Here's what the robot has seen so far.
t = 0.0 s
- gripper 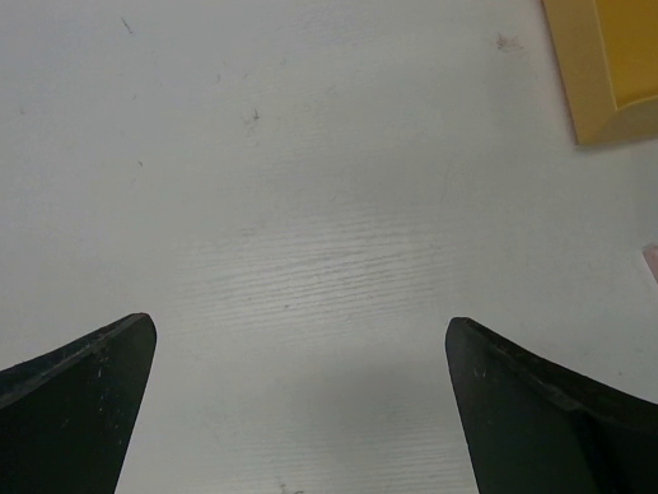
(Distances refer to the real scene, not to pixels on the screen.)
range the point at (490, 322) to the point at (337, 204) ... 135 millimetres
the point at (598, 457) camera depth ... 70 millimetres
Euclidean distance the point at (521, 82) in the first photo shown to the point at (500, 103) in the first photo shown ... 22 millimetres
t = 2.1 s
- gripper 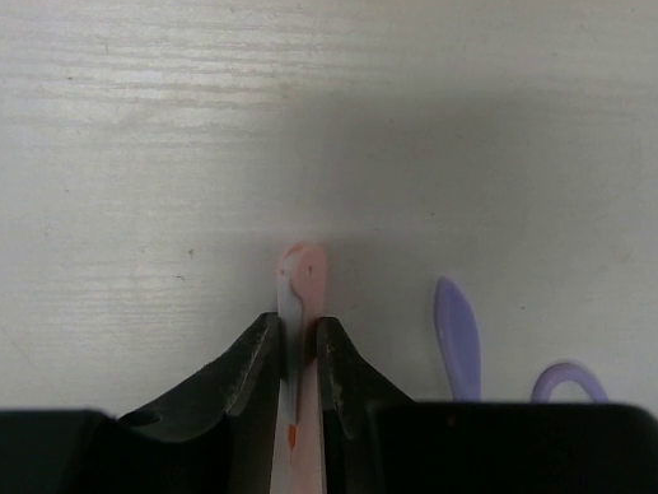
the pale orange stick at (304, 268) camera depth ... 147 millimetres
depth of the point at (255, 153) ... 139 millimetres
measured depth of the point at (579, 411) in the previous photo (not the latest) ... 77 millimetres
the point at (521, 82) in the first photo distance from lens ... 366 millimetres
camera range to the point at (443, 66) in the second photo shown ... 138 millimetres
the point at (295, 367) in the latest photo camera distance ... 152 millimetres
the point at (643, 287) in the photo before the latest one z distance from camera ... 337 millimetres
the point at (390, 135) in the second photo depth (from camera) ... 141 millimetres
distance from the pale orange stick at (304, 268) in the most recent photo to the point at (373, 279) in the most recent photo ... 21 millimetres
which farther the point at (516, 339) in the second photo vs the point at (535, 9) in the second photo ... the point at (516, 339) in the second photo
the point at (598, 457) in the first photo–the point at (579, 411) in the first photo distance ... 8 millimetres
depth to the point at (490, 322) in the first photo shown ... 341 millimetres
